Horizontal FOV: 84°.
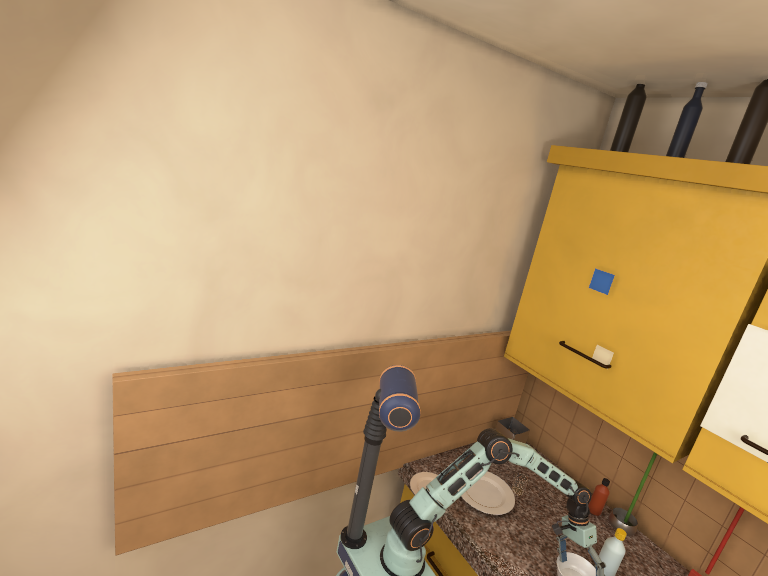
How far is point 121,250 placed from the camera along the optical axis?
1.139 m

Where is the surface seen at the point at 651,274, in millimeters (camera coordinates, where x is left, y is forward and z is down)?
(-933, 1480, -47)

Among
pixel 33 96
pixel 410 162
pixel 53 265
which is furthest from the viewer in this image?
pixel 410 162

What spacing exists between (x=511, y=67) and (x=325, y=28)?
30.19 inches

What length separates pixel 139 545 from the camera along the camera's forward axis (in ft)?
4.500

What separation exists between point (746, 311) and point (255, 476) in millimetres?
1692

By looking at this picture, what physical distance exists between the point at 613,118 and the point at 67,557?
9.016ft

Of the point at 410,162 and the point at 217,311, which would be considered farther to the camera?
the point at 410,162

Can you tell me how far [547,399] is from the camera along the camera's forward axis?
7.238 ft

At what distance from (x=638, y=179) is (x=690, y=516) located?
4.372 feet

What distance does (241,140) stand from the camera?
1.200 metres

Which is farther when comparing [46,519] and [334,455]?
[334,455]

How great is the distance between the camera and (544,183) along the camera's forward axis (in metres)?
1.933

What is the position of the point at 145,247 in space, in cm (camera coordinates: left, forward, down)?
(65.6, 116.7, -11.1)

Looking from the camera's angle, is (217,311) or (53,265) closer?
(53,265)

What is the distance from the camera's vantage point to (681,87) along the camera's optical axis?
5.309 feet

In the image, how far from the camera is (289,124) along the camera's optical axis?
1.254 meters

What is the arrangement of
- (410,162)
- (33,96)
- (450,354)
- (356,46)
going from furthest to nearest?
(450,354)
(410,162)
(356,46)
(33,96)

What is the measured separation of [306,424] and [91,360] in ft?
2.355

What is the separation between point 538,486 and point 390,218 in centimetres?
142.5

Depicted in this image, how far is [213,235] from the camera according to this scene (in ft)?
4.101

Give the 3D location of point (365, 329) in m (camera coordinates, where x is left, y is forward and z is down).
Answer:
(0.073, 1.678, 0.164)

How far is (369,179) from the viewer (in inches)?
57.34
